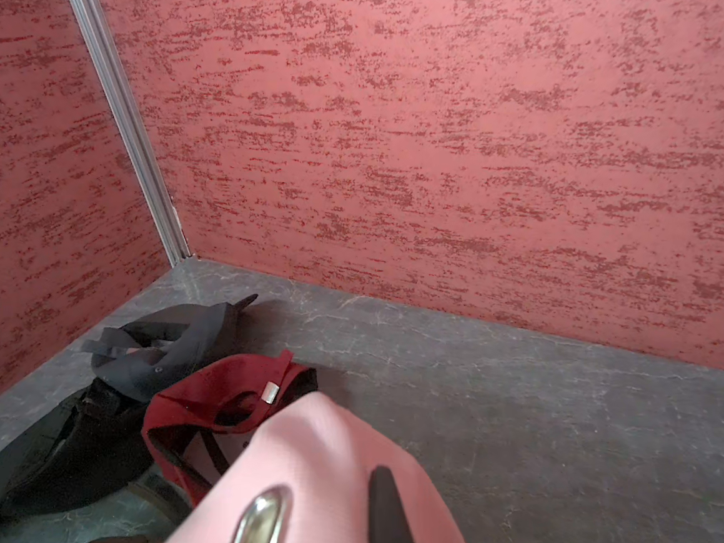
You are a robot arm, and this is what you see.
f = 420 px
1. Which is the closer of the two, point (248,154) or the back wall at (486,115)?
The back wall at (486,115)
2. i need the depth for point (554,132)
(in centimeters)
Approx. 48.0 centimeters
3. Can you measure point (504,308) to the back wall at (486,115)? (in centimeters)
Approx. 27.3 centimeters
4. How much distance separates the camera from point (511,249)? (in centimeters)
Approx. 58.3 centimeters
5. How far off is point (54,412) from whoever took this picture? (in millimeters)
Approx. 566 millimeters
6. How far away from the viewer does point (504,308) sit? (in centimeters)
Approx. 63.9 centimeters
